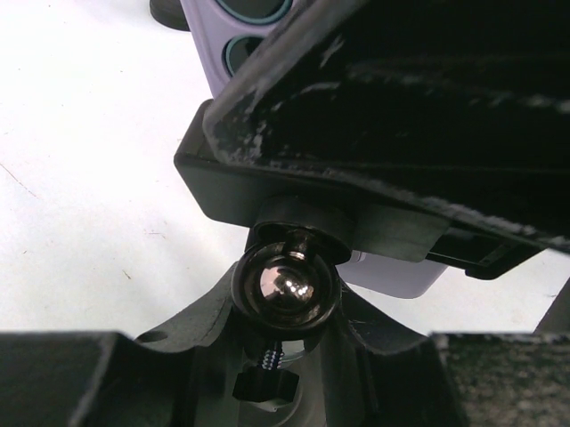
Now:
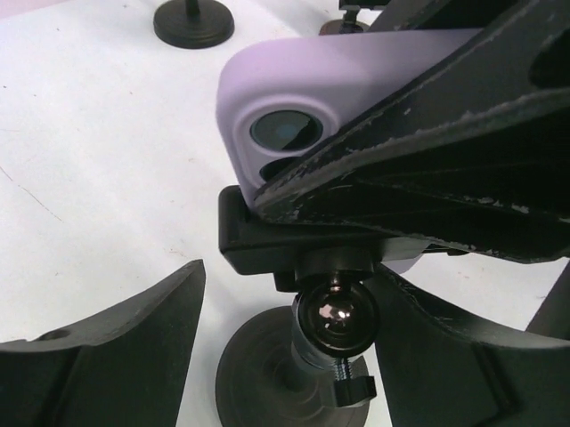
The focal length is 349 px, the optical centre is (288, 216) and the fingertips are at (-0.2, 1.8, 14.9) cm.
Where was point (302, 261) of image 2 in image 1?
[265, 205]
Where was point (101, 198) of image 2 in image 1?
[82, 175]
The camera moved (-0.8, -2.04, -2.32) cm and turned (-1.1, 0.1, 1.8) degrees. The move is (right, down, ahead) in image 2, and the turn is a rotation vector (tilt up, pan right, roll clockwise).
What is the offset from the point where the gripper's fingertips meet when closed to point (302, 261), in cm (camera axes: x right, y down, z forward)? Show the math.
In image 1: (265, 205)
Lens distortion: small
Without the rotation = (265, 205) rotated by (1.1, -0.1, -1.8) degrees = (264, 199)
Parallax in y = 199 - 261 = -62 px
Pixels from centre = 199 - 216 = -17 px
Depth = (focal length · move down - pixels from centre · move ahead) / parallax = (349 · (-2.04) - (-17) · (-2.32)) / (-62) = (-711.96 - 39.44) / (-62) = -751.4 / (-62) = 12.1 cm
Right of the camera = (x - centre x) · depth / focal length = (302 - 288) · 12.1 / 349 = 0.5 cm
Down from the camera = (y - centre y) · depth / focal length = (261 - 216) · 12.1 / 349 = 1.6 cm
Offset = (right, down, depth) - fingertips = (0.5, 1.6, 12.1) - (-0.2, 1.8, 14.9) = (0.7, -0.2, -2.8) cm
Would the fingertips close on that exact spot? no
